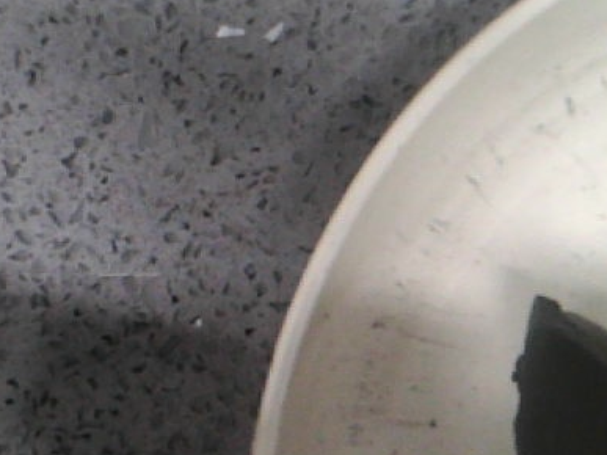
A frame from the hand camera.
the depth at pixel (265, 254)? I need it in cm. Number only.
13.8
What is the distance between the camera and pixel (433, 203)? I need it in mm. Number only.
130
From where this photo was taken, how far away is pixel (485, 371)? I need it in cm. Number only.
14.1
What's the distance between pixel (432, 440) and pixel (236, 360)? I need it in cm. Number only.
3.7
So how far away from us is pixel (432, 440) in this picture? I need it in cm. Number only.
13.9
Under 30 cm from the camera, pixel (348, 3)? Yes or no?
yes
